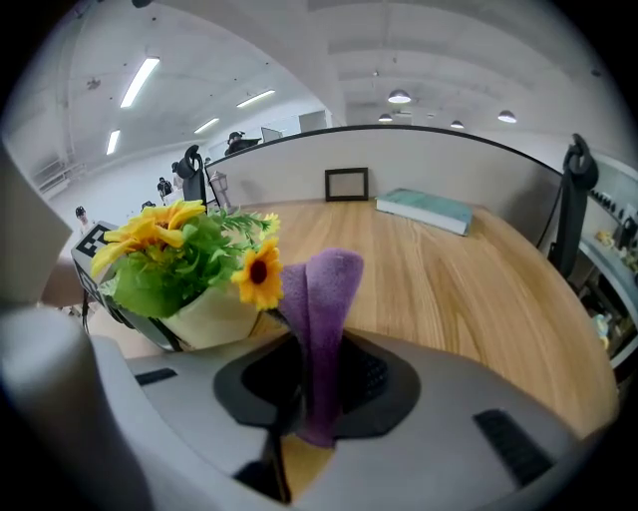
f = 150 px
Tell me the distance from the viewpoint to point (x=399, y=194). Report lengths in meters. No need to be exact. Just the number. 0.41
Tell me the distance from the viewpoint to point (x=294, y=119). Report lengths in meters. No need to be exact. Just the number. 3.48
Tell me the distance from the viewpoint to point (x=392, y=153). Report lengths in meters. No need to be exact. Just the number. 0.41
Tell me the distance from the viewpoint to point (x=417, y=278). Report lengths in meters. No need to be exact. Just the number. 0.19
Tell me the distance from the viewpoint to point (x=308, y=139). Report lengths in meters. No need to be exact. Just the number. 0.45
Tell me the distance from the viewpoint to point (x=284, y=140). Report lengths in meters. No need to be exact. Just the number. 0.47
